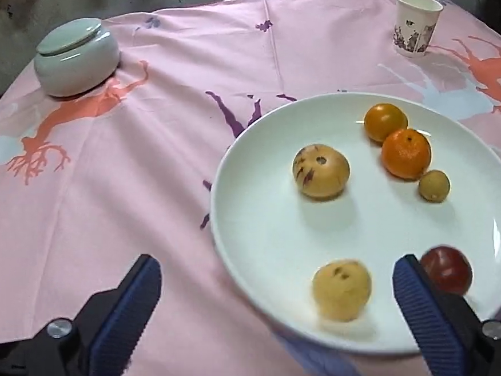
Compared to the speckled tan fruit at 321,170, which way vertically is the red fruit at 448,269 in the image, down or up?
down
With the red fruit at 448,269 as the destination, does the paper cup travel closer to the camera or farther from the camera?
closer
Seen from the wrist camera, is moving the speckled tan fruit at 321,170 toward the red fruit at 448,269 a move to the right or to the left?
right
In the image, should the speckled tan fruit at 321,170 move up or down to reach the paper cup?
up
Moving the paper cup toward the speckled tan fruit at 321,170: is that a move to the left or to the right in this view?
left
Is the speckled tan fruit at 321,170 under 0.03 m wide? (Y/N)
N
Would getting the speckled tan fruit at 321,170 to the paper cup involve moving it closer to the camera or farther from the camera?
farther
